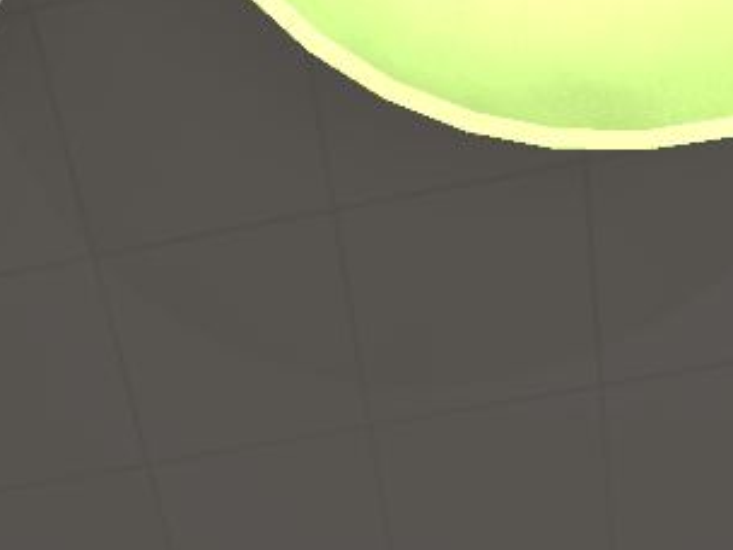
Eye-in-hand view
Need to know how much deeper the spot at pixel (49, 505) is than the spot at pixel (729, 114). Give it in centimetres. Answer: 5.4 centimeters
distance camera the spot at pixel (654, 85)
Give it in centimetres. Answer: 19.3 centimeters
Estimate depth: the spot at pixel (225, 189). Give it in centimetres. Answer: 22.1 centimeters
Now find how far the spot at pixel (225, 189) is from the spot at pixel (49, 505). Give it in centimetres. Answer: 8.1 centimeters
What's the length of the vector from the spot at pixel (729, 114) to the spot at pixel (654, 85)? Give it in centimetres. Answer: 1.3 centimeters
